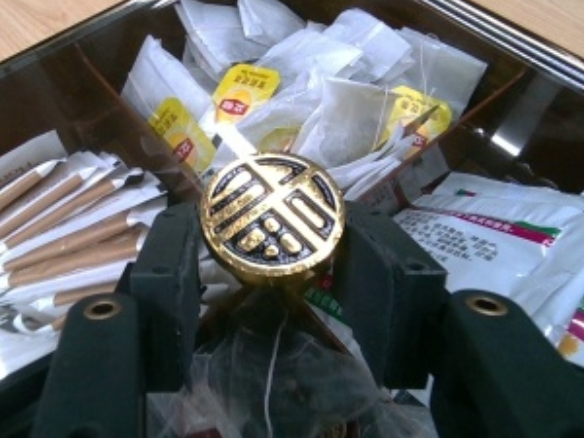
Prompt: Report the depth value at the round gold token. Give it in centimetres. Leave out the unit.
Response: 9.2

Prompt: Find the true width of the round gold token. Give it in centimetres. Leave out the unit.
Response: 3.0

